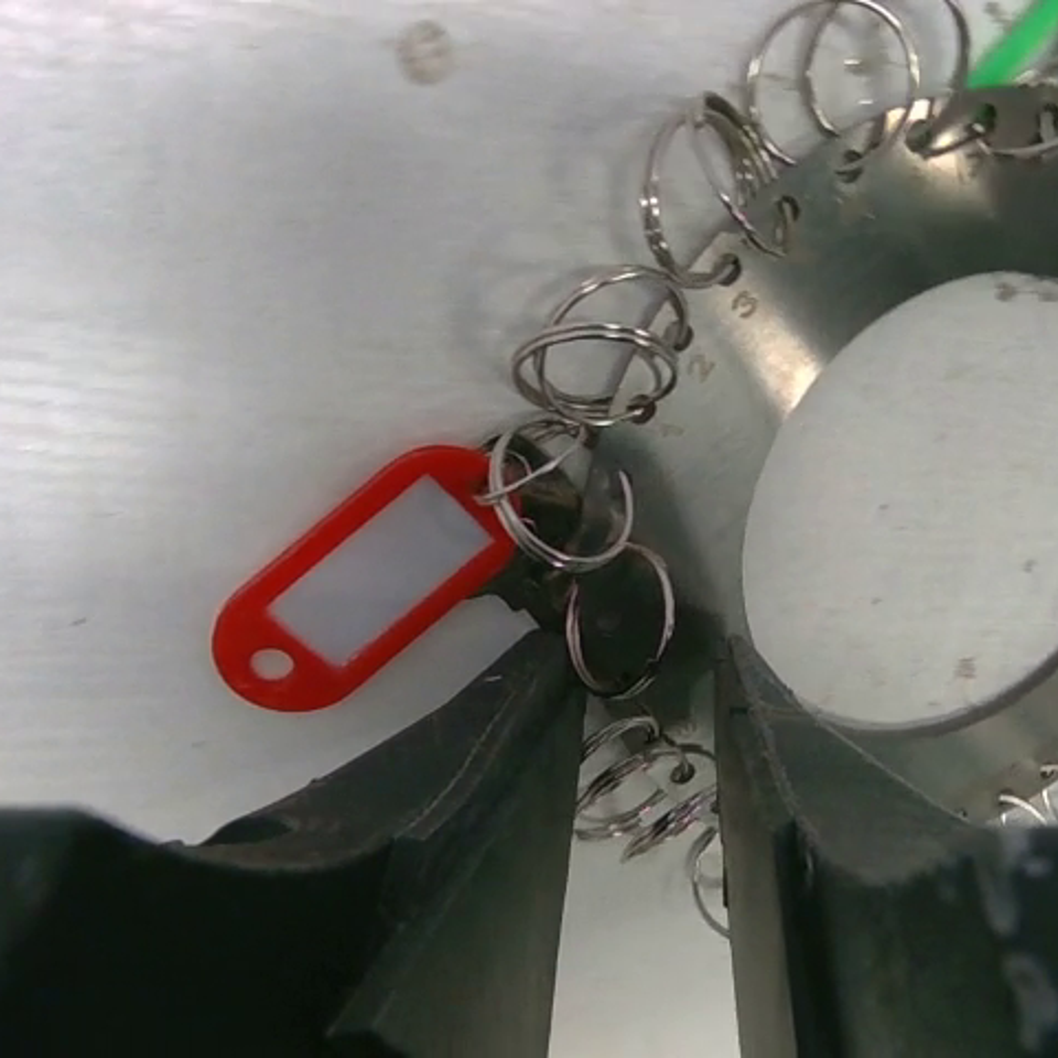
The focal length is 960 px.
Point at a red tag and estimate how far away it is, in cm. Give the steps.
Position in the image: (406, 549)
Opposite edges: (233, 691), (485, 484)
Span in the image = sqrt((485 - 233)**2 + (691 - 484)**2) = 326 px
True span ~ 4.6 cm
Depth = focal length * true span / span in the image = 960 * 4.6 / 326 = 13.5 cm
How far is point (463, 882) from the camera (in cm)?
7.3
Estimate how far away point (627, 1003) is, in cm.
18.7
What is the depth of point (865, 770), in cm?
9.0
